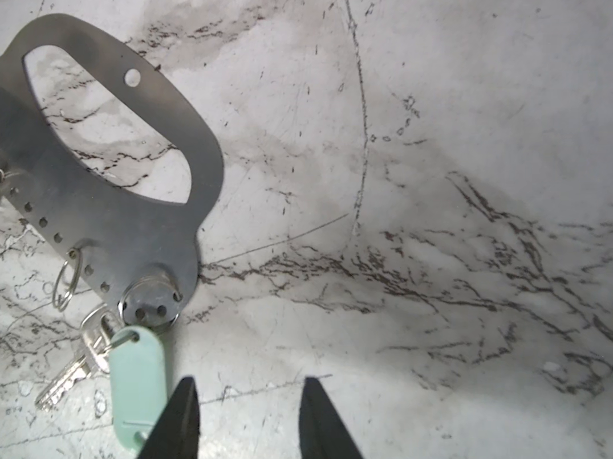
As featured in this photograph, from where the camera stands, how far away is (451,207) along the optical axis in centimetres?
14.4

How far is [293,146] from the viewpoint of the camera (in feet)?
0.481

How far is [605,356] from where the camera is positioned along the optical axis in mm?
142

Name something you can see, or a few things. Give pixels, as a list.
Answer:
- keyring [105, 222]

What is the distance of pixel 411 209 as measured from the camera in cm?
14.5

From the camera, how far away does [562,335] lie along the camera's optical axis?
14.3cm

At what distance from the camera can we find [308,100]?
14.6cm

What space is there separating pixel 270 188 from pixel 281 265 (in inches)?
1.10

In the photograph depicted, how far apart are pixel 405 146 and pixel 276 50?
0.199 ft

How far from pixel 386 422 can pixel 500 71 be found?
122mm

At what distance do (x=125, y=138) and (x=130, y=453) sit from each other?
0.392 feet

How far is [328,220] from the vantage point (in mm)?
147

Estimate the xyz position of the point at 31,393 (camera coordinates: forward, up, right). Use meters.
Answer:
(0.157, -0.066, -0.118)

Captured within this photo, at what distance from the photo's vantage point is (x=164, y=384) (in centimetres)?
15.1

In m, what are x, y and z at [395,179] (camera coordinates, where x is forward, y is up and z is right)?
(0.145, 0.018, 0.031)
